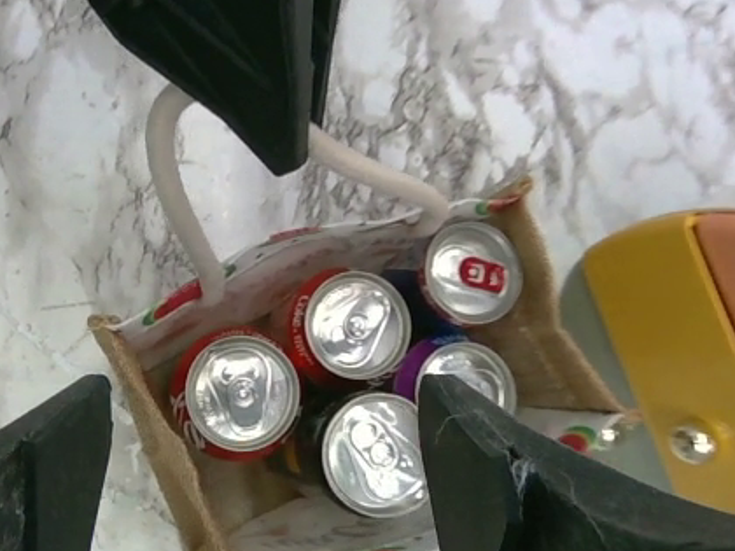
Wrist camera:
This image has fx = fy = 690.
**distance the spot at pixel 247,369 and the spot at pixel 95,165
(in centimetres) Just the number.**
19.8

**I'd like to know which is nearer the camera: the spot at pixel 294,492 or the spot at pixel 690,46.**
spot at pixel 294,492

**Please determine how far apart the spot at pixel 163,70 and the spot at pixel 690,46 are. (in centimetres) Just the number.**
53.1

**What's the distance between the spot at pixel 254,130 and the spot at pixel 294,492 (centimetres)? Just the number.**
27.0

